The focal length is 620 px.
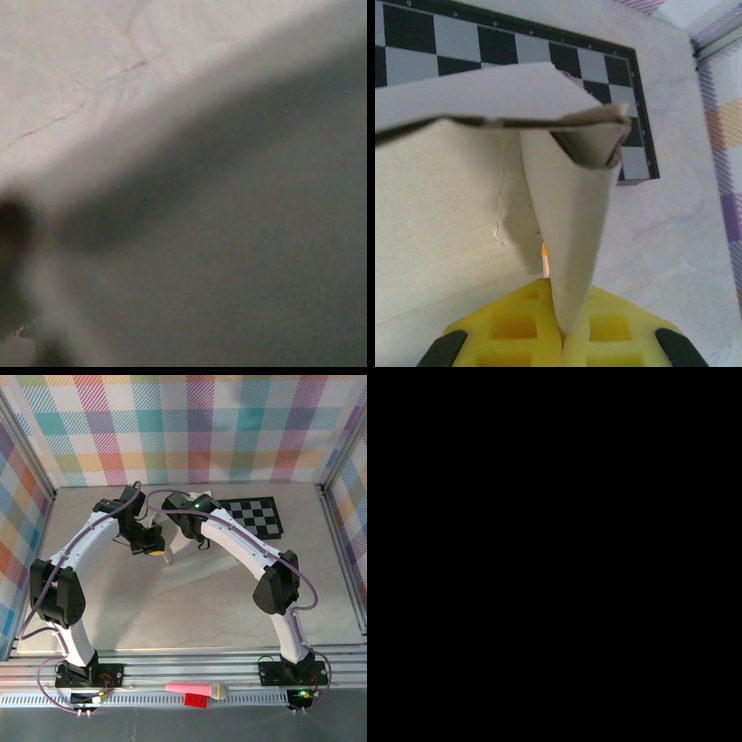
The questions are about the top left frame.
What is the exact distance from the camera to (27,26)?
0.236m

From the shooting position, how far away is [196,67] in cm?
30.5

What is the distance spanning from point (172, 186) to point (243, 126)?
1.55 inches

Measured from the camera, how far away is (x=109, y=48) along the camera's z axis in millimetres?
266

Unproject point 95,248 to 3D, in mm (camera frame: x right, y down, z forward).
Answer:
(-27, 20, 187)

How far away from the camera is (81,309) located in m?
0.173

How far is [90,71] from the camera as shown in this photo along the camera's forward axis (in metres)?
0.262

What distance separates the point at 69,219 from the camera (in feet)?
0.622

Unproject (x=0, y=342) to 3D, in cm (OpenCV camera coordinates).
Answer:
(-4.9, 4.4, 16.2)

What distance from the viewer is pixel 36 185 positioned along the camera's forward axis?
25.7 cm

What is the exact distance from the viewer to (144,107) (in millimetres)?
288

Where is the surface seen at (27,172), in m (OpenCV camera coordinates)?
(-0.064, -0.005, 0.251)

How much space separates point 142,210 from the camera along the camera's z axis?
7.83 inches
